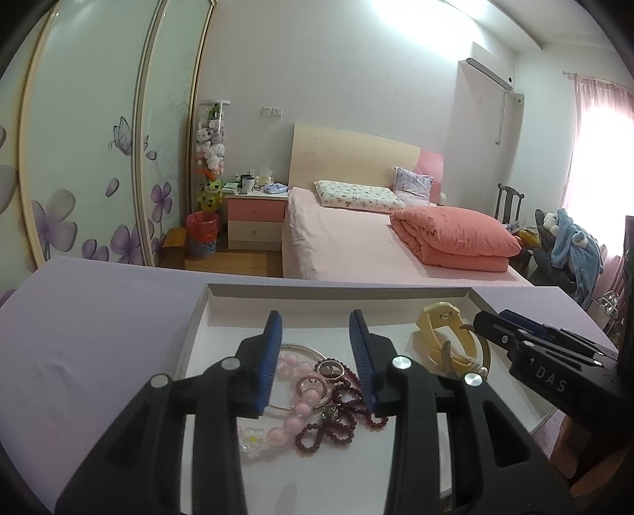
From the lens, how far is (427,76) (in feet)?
5.516

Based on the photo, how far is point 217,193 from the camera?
5.715ft

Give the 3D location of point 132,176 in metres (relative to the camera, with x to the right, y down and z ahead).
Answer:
(-0.991, -0.439, 0.983)

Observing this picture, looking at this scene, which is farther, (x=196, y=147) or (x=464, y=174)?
(x=464, y=174)

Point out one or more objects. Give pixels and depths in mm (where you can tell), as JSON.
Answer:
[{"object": "pink bead bracelet", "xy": [295, 410]}, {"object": "pink bed", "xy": [356, 246], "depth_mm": 1181}, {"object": "white tray", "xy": [337, 292], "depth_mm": 247}, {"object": "silver ring", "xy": [331, 368]}, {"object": "dark red bead string", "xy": [342, 415]}]

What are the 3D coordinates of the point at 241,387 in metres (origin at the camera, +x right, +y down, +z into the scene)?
(-0.024, 0.042, 0.068)

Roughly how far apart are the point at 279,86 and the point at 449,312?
6.838 ft

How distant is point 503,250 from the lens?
1.066m

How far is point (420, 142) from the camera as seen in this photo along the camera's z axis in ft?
6.569

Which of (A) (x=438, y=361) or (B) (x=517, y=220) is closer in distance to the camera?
(A) (x=438, y=361)

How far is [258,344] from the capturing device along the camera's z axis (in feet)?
0.288

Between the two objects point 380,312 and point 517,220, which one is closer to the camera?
point 380,312

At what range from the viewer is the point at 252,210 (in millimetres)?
1743

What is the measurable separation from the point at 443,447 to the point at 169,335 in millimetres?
256

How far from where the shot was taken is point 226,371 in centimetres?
6.9

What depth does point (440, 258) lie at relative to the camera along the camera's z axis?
1.089m

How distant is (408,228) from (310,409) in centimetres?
134.4

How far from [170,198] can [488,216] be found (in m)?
2.167
